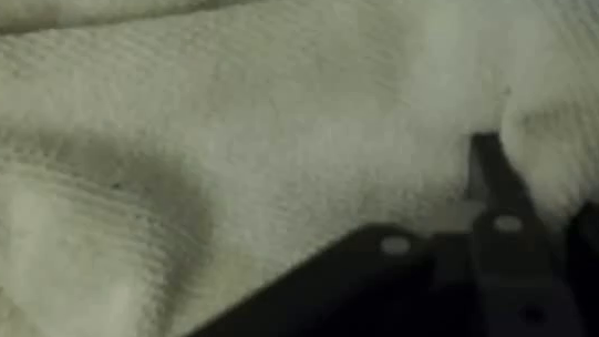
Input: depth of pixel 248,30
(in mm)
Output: Depth: 168 mm.
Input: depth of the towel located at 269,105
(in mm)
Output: Maybe 171 mm.
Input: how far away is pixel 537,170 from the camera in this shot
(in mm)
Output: Close to 144 mm.
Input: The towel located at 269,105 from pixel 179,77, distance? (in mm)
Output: I'd say 19 mm.
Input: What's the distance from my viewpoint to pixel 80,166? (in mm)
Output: Approximately 175 mm.
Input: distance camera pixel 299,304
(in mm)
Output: About 109 mm from the camera.
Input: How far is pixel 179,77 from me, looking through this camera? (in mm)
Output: 170 mm, roughly.
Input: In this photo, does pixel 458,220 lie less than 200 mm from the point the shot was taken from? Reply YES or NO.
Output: YES
